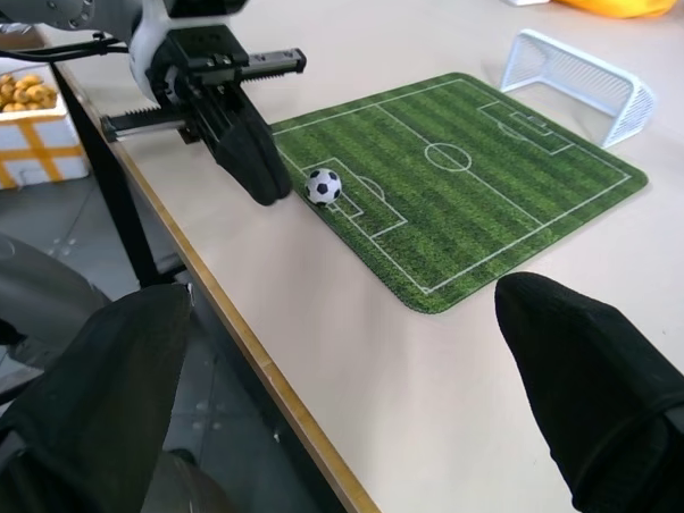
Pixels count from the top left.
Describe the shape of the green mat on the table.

The green mat is a rectangle with rounded corners.

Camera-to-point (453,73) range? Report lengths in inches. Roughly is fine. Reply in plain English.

Approximately 17 in.

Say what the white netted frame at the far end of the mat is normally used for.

Catching balls as a goal

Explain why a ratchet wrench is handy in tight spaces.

It can keep turning a fastener with short back-and-forth swings, without being lifted off and repositioned.

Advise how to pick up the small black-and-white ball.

Grip it gently around its middle so it doesn't roll away

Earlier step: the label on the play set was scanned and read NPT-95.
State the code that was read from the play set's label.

NPT-95

